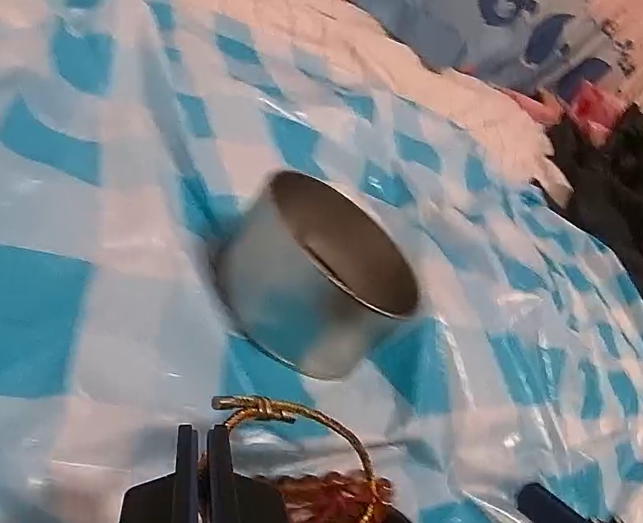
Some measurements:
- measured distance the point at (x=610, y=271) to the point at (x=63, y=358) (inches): 35
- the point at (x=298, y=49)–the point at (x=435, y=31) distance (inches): 21
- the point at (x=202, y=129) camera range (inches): 13
